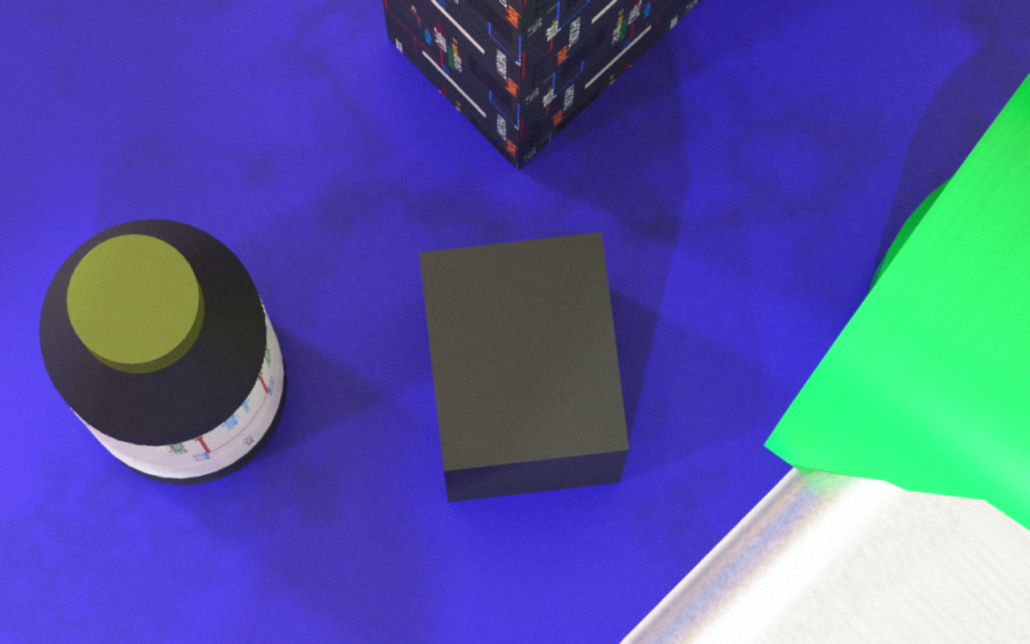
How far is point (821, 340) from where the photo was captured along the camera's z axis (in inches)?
31.78

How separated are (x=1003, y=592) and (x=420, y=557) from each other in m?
0.36

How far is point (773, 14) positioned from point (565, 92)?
77 mm

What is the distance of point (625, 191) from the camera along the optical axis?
815mm

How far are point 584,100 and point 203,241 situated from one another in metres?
0.13

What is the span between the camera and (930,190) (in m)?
0.81

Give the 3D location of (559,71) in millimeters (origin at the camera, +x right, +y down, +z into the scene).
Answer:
(11, -62, 752)

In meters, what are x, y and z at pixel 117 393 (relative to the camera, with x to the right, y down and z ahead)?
(-0.093, 0.017, 0.706)

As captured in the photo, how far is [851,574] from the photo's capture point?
1.490ft

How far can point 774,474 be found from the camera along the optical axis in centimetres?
80.1

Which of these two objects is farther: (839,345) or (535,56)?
(535,56)

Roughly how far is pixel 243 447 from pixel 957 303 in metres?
0.36

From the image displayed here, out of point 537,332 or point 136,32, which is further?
point 136,32

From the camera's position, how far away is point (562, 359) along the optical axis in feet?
2.44

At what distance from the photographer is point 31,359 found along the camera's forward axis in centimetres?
80.5

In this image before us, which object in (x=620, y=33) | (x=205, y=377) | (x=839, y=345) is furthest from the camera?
(x=620, y=33)

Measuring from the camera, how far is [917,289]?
0.44m
